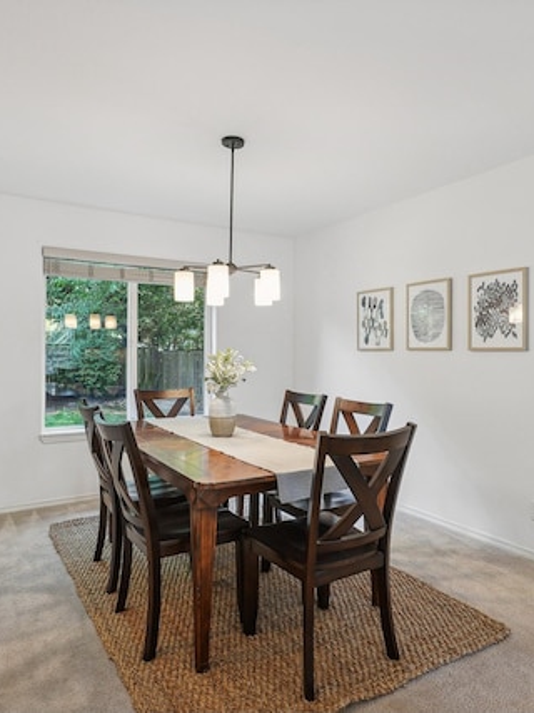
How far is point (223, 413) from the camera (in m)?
2.834
